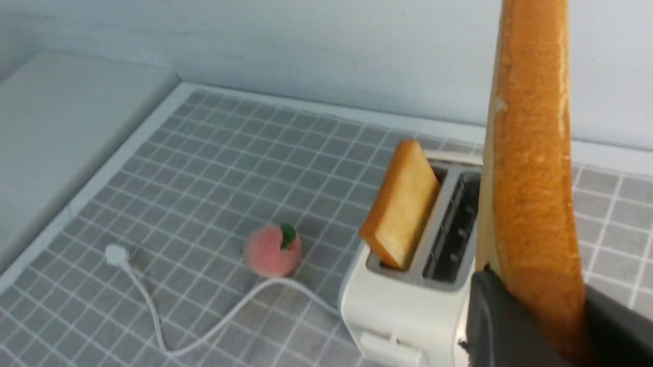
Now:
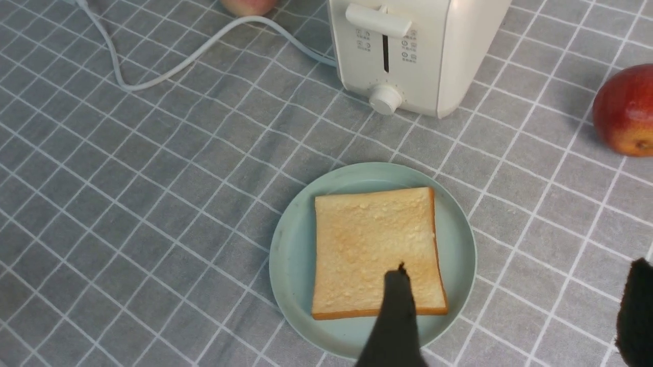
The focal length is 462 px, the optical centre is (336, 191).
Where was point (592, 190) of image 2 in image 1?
out of view
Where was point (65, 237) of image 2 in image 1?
out of view
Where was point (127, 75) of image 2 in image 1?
[168, 338]
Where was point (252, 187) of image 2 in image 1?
out of view
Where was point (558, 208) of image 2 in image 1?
out of view
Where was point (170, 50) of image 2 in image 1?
[205, 309]
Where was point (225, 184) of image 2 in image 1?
out of view
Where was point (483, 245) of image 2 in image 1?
out of view
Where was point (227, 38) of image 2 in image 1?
[256, 295]
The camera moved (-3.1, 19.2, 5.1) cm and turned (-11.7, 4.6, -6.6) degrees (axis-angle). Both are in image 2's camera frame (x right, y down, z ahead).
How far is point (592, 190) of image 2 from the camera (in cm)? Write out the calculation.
Match in image 1: out of view, so can't triangulate
Depth by eye ≈ 43.0 cm
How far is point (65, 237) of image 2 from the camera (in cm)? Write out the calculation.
Match in image 1: out of view, so can't triangulate
Depth by eye ≈ 50.1 cm
